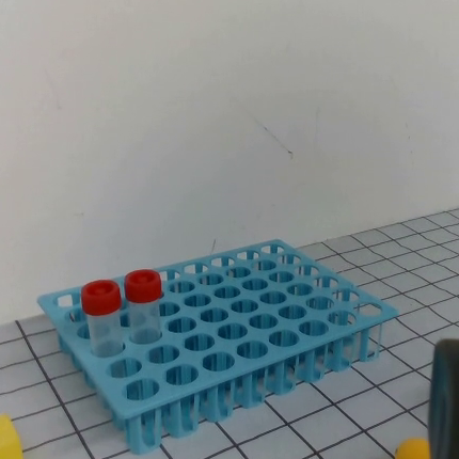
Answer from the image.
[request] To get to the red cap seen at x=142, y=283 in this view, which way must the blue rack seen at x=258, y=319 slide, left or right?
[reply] left
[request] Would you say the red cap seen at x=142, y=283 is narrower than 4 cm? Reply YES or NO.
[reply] YES
